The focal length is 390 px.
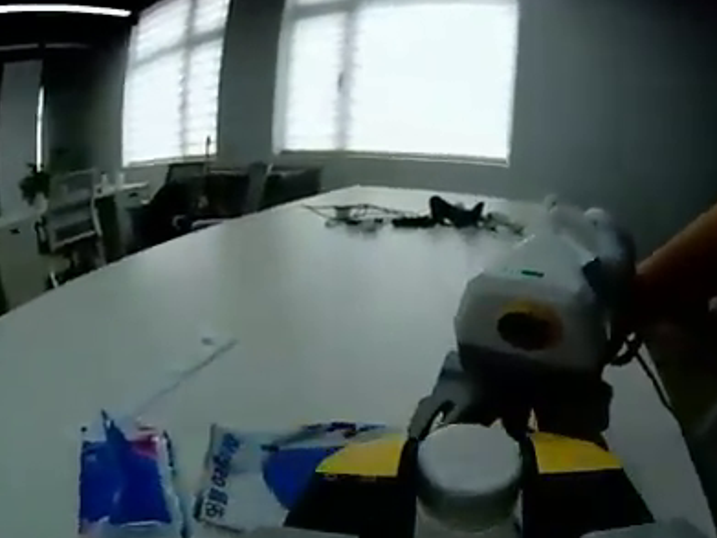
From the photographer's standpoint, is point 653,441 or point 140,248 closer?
point 653,441

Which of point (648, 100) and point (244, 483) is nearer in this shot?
point (244, 483)

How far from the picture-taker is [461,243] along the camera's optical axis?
0.980 m

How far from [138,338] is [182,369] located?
0.136 m

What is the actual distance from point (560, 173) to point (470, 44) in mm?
1005

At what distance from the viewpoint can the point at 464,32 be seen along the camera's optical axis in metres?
2.081

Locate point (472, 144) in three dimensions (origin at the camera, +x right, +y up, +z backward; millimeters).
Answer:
(688, 790, -2280)

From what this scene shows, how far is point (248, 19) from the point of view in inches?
103.69

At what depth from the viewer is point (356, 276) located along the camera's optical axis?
0.760 metres

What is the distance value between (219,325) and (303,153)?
2383mm

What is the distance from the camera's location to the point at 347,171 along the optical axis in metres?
2.641

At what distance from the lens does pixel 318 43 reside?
2.527 meters

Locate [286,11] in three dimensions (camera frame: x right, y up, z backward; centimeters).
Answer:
(-67.5, 193.5, -249.8)

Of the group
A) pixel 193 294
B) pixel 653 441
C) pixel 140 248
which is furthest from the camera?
pixel 140 248

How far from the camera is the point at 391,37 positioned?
2.293 m

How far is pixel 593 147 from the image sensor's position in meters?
1.907

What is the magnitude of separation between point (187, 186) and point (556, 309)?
277.3 centimetres
